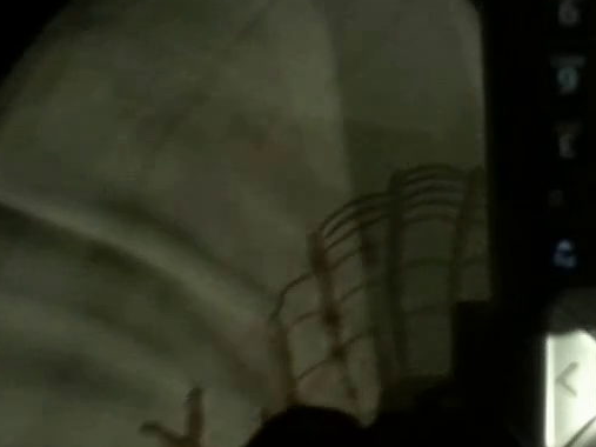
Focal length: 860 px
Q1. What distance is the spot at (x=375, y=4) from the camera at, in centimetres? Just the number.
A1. 30.5

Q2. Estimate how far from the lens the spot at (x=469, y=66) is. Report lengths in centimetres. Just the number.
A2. 31.1

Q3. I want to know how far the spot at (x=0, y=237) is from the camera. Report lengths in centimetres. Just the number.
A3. 24.4

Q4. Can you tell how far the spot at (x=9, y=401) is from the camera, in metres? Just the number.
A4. 0.226

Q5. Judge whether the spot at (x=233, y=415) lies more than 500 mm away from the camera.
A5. No.

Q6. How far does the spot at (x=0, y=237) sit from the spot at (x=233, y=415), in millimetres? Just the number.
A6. 77

